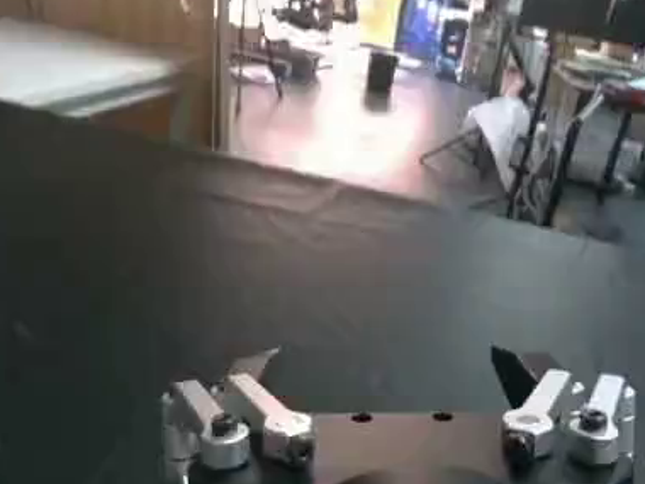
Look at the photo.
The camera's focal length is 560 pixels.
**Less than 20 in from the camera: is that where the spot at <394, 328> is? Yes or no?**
yes

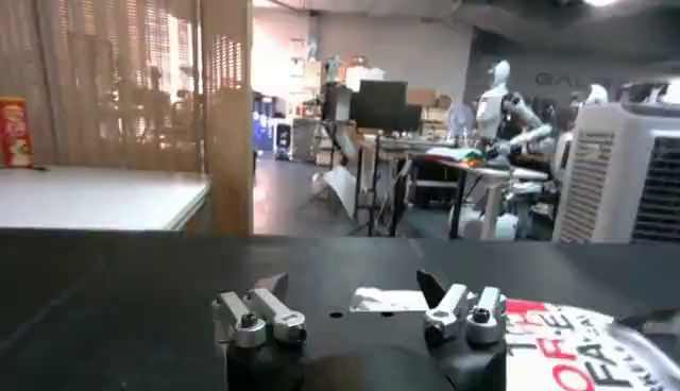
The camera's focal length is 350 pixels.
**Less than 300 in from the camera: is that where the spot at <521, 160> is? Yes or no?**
yes

